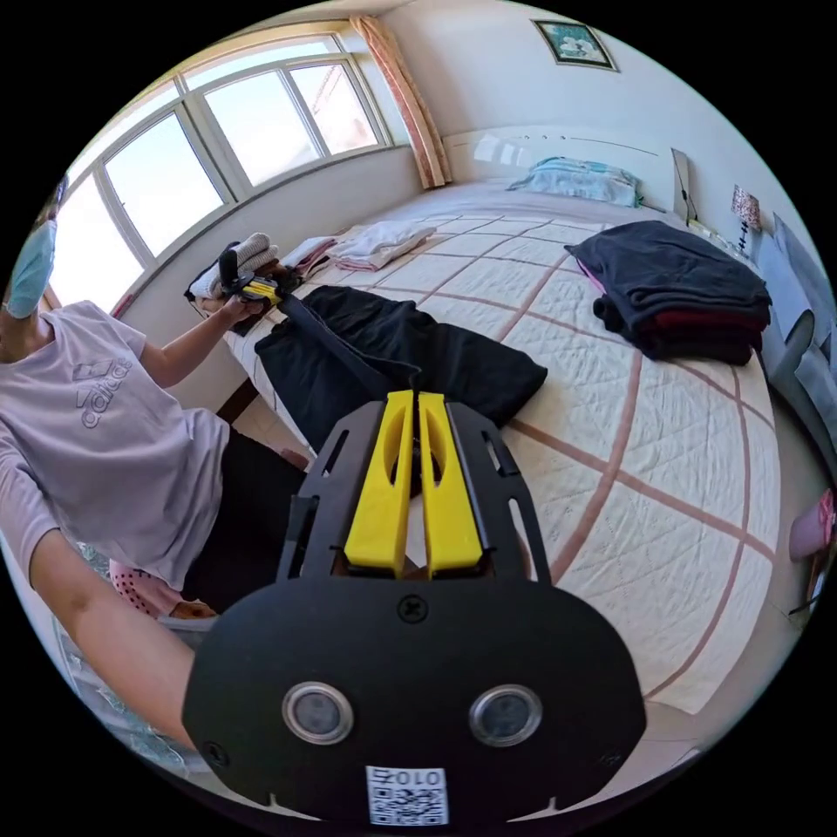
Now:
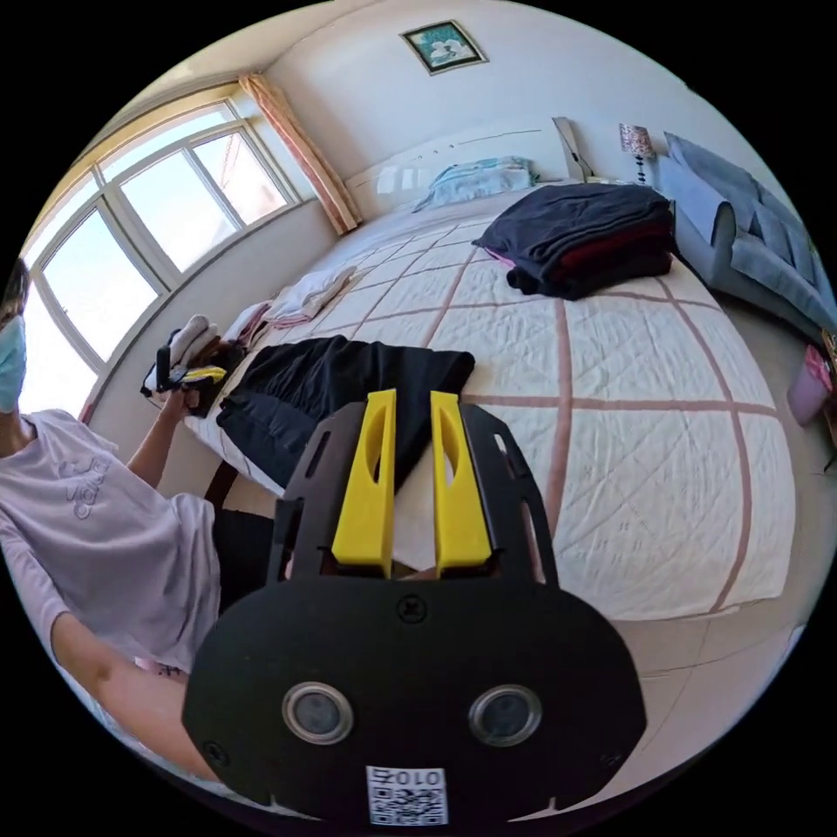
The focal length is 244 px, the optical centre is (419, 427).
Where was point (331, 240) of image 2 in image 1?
[416, 190]
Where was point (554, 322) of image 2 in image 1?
[628, 376]
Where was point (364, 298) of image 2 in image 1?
[437, 266]
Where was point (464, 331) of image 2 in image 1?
[536, 347]
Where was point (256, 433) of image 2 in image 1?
[294, 373]
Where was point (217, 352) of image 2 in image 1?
[272, 275]
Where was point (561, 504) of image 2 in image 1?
[569, 565]
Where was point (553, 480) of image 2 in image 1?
[572, 542]
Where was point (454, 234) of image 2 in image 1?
[547, 230]
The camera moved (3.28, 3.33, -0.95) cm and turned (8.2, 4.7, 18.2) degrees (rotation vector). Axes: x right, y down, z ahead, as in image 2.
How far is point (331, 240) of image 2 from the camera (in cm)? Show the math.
Match in image 1: (416, 190)
Lens distortion: too large to triangulate
Depth by eye ~ 166.1 cm
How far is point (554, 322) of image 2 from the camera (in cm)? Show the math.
Match in image 1: (628, 376)
Lens distortion: too large to triangulate
Depth by eye ~ 26.4 cm
